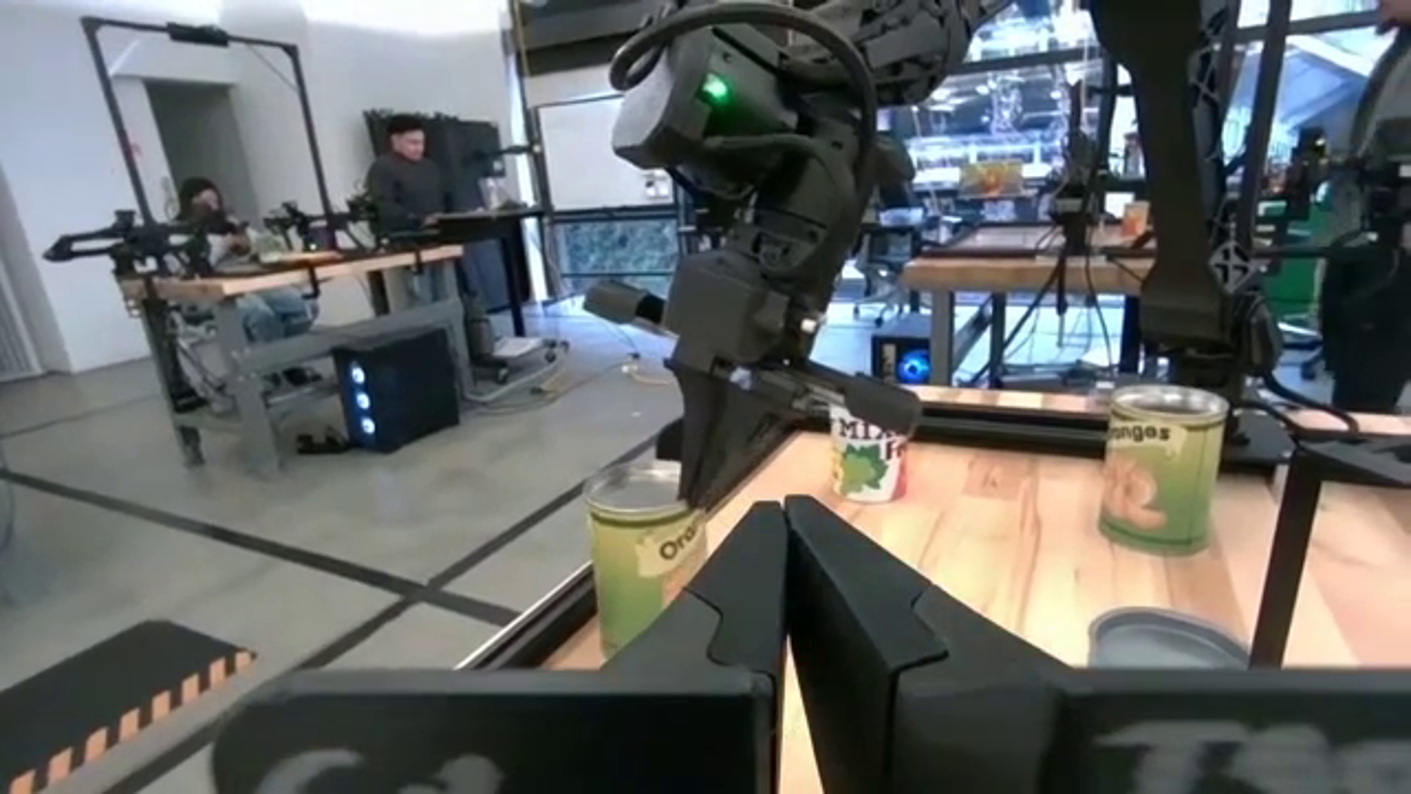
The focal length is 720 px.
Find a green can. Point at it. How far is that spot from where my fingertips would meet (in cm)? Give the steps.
Where the fingertips would meet: at (778, 529), depth ≈ 11.0 cm
Green can: at (1169, 417), depth ≈ 45.4 cm
Forward = object depth - fingertip depth = 45.4 - 11.0 = 34.4 cm
Right of the fingertips ≈ 28.3 cm
Down from the fingertips ≈ -1.0 cm
Straight-line distance = √(forward² + right² + down²) = √(34.4² + 28.3² + (-1.0)²) = 44.6 cm
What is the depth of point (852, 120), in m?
0.35
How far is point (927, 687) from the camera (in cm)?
5.5
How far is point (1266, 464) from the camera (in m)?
0.57
